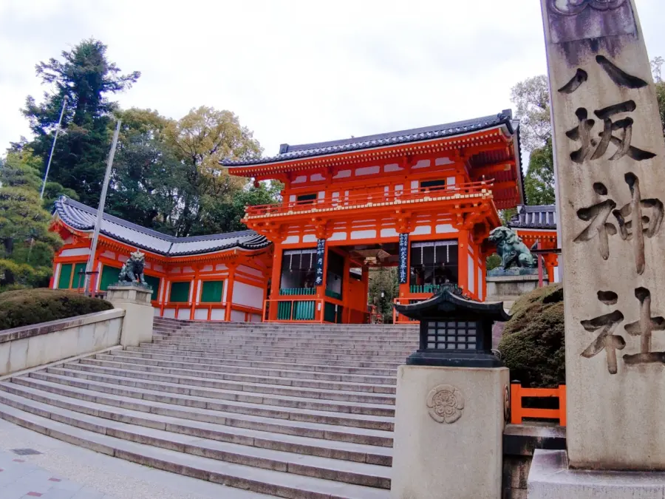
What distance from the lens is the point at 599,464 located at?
2.96 metres

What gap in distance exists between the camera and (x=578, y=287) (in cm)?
321

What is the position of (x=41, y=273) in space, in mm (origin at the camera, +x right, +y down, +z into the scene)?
(-9968, 810, 17132)

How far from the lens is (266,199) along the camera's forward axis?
103ft

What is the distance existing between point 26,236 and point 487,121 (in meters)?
16.6

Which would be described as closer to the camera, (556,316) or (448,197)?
(556,316)

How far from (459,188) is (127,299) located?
11283mm

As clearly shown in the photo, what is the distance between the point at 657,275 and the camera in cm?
309

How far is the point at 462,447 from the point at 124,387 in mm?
7469

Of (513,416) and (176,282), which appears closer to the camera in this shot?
(513,416)

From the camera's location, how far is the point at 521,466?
13.4 feet

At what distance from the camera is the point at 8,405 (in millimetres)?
9306

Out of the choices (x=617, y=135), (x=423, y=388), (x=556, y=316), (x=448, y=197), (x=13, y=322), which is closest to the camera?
(x=617, y=135)

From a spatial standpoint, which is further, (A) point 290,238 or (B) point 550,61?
(A) point 290,238

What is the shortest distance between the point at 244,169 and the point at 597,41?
18.2 metres

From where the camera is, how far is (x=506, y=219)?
2987cm

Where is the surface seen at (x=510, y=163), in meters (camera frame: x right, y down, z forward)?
(7.00, -3.37, 18.24)

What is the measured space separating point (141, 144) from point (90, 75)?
22.9ft

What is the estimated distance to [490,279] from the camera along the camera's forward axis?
9.35 m

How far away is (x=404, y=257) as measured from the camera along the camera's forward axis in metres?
16.9

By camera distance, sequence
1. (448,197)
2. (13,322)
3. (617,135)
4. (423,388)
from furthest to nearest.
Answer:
(448,197), (13,322), (423,388), (617,135)

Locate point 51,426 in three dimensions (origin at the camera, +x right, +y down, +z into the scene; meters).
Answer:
(-4.33, 2.74, 7.71)

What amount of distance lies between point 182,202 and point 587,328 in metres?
32.4
